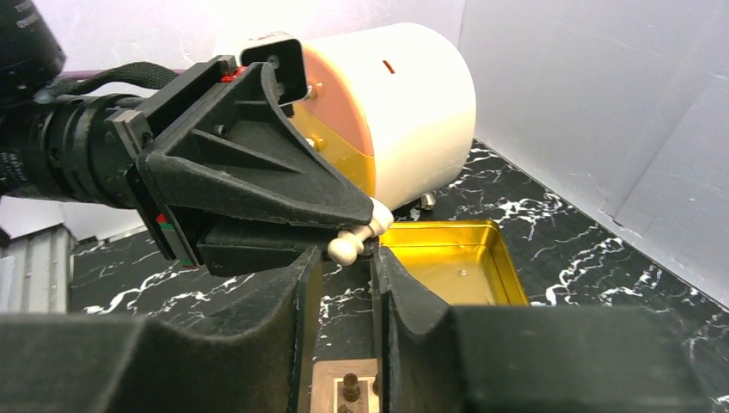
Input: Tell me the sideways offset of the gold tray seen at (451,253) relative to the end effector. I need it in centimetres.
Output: Looks like 13.1 centimetres right.
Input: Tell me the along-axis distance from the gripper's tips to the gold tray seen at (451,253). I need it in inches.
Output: That'd be 8.0 inches.
